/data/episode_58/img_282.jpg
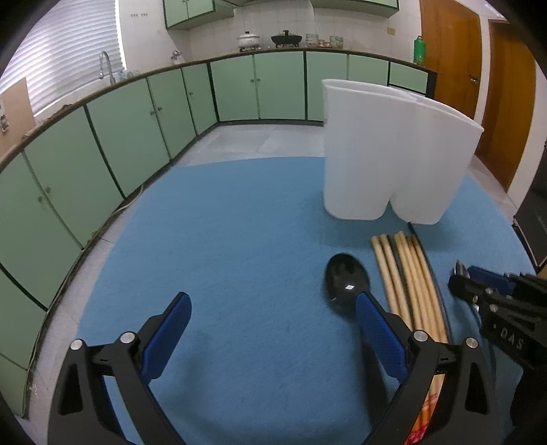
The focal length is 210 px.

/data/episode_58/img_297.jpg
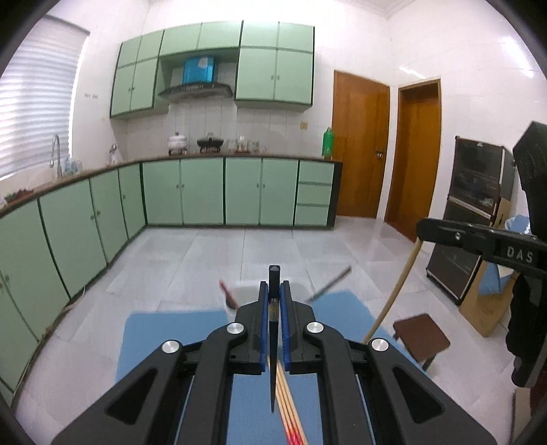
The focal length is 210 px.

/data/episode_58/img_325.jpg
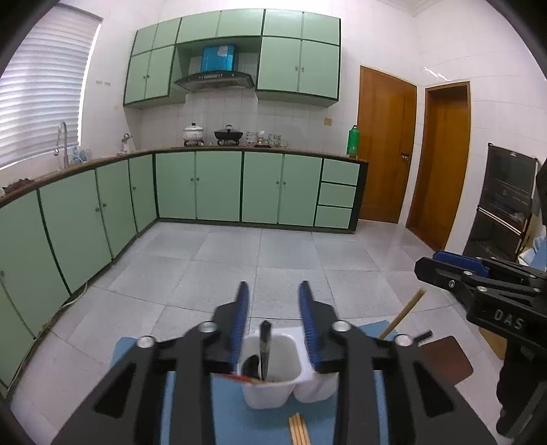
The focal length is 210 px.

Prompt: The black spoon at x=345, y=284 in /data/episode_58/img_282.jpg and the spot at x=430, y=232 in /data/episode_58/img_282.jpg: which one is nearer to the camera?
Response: The black spoon at x=345, y=284 in /data/episode_58/img_282.jpg.

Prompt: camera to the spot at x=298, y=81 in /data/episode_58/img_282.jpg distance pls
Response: 148.0 cm.

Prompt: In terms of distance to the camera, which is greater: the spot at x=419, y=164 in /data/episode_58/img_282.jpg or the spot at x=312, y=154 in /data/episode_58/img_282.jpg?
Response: The spot at x=312, y=154 in /data/episode_58/img_282.jpg.

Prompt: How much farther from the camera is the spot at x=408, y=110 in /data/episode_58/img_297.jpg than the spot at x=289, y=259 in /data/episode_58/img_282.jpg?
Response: 186.4 cm.

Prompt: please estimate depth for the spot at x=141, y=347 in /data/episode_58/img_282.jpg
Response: 6.1 cm.

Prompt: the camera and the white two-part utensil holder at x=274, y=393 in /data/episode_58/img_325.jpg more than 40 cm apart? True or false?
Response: False.

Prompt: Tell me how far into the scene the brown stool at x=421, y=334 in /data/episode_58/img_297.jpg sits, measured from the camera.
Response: 65.6 cm.

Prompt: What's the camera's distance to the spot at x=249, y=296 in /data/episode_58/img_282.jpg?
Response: 15.2 cm.

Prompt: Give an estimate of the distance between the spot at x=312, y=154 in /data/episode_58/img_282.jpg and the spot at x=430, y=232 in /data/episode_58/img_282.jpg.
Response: 130.4 cm.

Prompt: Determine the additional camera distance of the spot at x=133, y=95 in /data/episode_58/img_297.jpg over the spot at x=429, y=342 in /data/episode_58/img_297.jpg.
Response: 93.2 cm.

